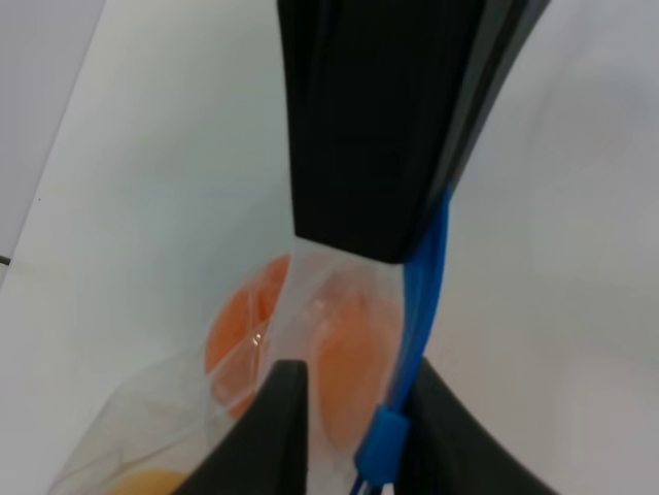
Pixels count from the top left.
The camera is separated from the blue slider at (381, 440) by 11 cm.
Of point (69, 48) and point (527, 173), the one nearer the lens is point (527, 173).
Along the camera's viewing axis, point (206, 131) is 33 cm out.
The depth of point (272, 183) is 30 cm.
